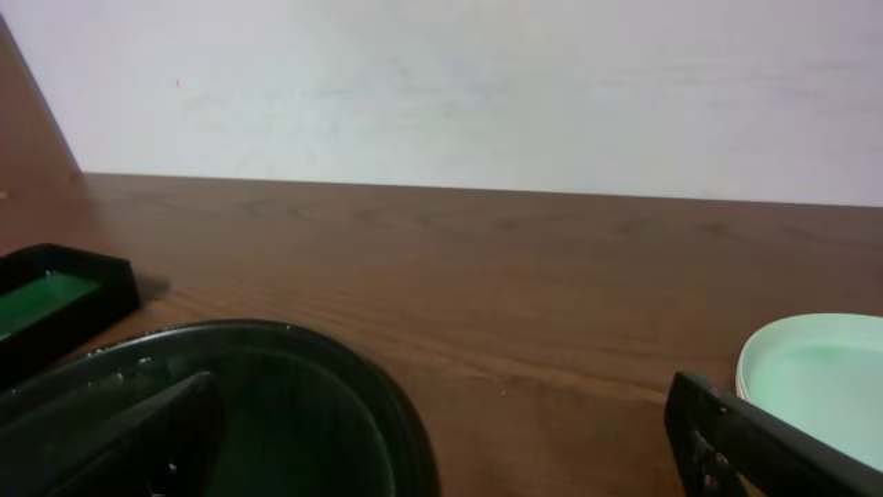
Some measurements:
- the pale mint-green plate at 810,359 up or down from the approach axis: down
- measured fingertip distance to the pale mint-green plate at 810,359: 32.9 centimetres
